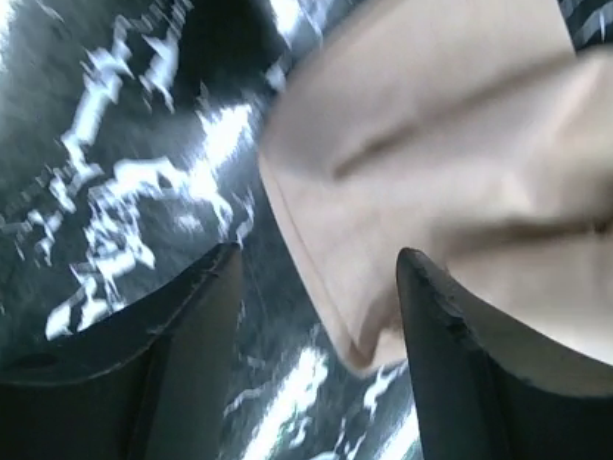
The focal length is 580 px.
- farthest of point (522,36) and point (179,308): point (522,36)
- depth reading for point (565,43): 19.7cm
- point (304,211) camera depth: 21.0cm
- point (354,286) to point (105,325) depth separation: 14.2cm
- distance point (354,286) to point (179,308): 14.1cm
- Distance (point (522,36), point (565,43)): 1.8cm
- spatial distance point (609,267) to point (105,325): 16.7cm
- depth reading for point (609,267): 19.2cm
